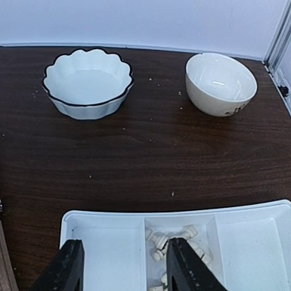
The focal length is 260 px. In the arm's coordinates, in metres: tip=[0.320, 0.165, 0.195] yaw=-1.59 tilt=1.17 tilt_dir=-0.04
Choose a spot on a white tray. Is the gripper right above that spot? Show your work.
White tray: pixel (254, 244)
Spot straight below the gripper: (121, 288)
Offset right in the picture ~ 0.161 m
Offset up in the picture ~ 0.036 m
Picture right, in the arm's axes = (cos(yaw), sin(yaw)) = (cos(-1.59), sin(-1.59)) = (-0.019, -1.000)
Picture up, in the arm's axes = (-sin(yaw), cos(yaw)) = (1.000, -0.019)
Move = offset right * picture right + offset up * picture up = 0.161 * (-0.019, -1.000) + 0.036 * (1.000, -0.019) = (0.033, -0.162) m
Goal = tip + move = (0.320, 0.165) + (0.033, -0.162) = (0.353, 0.003) m
Distance to move = sqrt(0.033**2 + (-0.162)**2) = 0.165 m
Lined up (within 0.02 m)? 0.165 >= 0.02, so no
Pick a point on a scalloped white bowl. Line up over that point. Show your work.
Scalloped white bowl: pixel (88, 82)
Spot straight below the gripper: (121, 288)
Offset right in the picture ~ -0.054 m
Offset up in the picture ~ 0.309 m
Picture right, in the arm's axes = (cos(yaw), sin(yaw)) = (cos(-1.59), sin(-1.59)) = (-0.019, -1.000)
Picture up, in the arm's axes = (-sin(yaw), cos(yaw)) = (1.000, -0.019)
Move = offset right * picture right + offset up * picture up = -0.054 * (-0.019, -1.000) + 0.309 * (1.000, -0.019) = (0.310, 0.048) m
Goal = tip + move = (0.320, 0.165) + (0.310, 0.048) = (0.630, 0.213) m
Distance to move = sqrt(0.310**2 + 0.048**2) = 0.314 m
Already lined up (within 0.02 m)? 0.314 >= 0.02, so no
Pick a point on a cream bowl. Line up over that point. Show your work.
Cream bowl: pixel (219, 82)
Spot straight below the gripper: (121, 288)
Offset right in the picture ~ 0.170 m
Offset up in the picture ~ 0.301 m
Picture right, in the arm's axes = (cos(yaw), sin(yaw)) = (cos(-1.59), sin(-1.59)) = (-0.019, -1.000)
Picture up, in the arm's axes = (-sin(yaw), cos(yaw)) = (1.000, -0.019)
Move = offset right * picture right + offset up * picture up = 0.170 * (-0.019, -1.000) + 0.301 * (1.000, -0.019) = (0.298, -0.176) m
Goal = tip + move = (0.320, 0.165) + (0.298, -0.176) = (0.618, -0.011) m
Distance to move = sqrt(0.298**2 + (-0.176)**2) = 0.346 m
Already lined up (within 0.02 m)? 0.346 >= 0.02, so no
